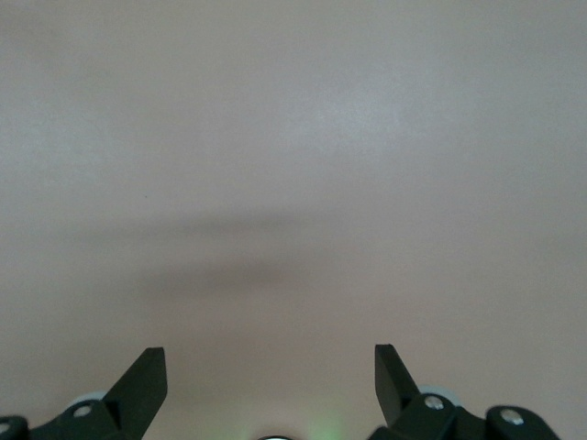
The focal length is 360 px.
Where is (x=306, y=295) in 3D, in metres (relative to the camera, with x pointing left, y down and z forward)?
(-0.020, 0.136, 0.650)

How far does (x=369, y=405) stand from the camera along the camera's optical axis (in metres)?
0.687

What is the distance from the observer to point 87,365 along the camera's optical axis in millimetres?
682

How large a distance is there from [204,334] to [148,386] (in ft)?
1.833

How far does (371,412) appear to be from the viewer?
689 mm

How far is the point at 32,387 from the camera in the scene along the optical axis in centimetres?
69.1

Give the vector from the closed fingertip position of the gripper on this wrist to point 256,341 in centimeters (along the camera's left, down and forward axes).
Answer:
(6.3, 16.6, 50.3)

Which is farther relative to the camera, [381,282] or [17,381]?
[17,381]

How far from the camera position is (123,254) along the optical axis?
64.2 cm

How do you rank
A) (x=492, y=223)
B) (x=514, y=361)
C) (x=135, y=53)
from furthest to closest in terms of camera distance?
(x=514, y=361)
(x=492, y=223)
(x=135, y=53)

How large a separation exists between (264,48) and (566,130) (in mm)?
523

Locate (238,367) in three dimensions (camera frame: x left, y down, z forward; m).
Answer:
(0.110, 0.279, 0.677)

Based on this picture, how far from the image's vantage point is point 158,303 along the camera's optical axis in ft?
2.157

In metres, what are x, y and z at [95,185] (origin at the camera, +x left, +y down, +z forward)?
(0.352, -0.063, 0.621)

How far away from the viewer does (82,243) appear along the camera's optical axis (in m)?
0.640

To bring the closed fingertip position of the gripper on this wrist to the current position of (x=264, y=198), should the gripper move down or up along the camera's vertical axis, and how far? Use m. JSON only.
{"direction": "up", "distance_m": 0.100}

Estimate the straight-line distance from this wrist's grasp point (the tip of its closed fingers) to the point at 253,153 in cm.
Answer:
48.0

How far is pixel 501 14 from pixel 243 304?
652mm

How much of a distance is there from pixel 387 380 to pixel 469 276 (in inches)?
22.87

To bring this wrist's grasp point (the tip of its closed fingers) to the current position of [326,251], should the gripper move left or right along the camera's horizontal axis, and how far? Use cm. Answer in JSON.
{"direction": "right", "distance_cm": 6.5}

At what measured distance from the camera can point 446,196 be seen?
0.614 metres

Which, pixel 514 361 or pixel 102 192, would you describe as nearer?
pixel 102 192

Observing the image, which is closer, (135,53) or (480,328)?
(135,53)

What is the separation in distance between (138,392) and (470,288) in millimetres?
640

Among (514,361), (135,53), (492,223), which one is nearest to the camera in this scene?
(135,53)

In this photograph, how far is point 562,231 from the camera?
62.1 cm

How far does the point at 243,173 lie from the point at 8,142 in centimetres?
41.1
